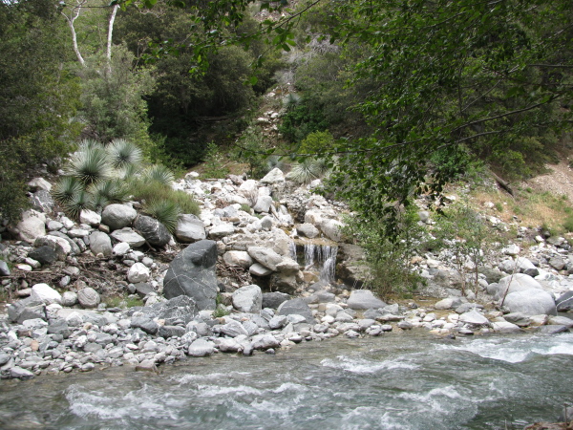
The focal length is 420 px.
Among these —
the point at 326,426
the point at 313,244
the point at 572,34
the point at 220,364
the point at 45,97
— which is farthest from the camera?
the point at 313,244

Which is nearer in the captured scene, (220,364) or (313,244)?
(220,364)

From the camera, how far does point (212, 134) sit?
2322 cm

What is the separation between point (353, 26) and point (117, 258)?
702cm

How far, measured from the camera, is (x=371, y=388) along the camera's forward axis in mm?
4645

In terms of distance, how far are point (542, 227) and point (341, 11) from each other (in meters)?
14.0

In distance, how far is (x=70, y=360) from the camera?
515 centimetres

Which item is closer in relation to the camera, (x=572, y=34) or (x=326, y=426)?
(x=326, y=426)

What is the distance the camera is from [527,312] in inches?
318

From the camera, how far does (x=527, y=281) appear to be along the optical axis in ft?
30.5

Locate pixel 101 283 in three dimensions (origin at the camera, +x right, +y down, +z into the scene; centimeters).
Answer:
(-347, 128, 794)

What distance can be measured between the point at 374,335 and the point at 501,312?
3.08m

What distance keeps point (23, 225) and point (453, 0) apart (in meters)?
8.11

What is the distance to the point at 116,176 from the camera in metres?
10.6

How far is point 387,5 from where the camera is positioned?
154 inches

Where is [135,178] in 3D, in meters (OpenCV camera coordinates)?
(-3.92, -0.95, 10.98)

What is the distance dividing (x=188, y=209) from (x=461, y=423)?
27.9ft

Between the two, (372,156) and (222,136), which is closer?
(372,156)

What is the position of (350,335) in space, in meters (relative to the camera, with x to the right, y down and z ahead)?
(1.03, 1.96, 6.86)

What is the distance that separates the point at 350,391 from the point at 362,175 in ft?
8.10

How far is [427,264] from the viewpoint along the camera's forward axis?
11523 mm

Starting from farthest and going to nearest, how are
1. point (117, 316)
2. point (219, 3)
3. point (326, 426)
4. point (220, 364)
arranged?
point (117, 316), point (220, 364), point (326, 426), point (219, 3)

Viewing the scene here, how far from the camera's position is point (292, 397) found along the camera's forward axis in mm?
4395
